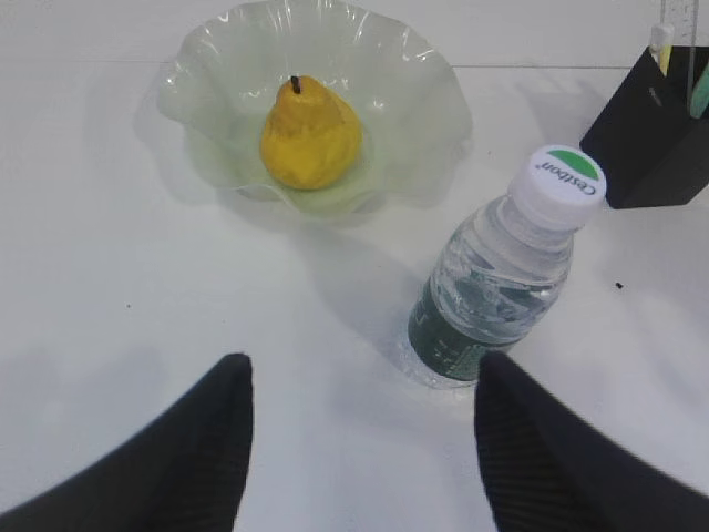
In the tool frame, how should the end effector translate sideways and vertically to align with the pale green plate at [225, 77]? 105 mm to the left / 47 mm up
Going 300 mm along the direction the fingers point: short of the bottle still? no
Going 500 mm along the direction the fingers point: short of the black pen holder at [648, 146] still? no
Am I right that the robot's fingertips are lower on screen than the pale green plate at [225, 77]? yes
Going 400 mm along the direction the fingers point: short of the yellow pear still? no
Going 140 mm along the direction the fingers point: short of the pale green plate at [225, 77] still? yes
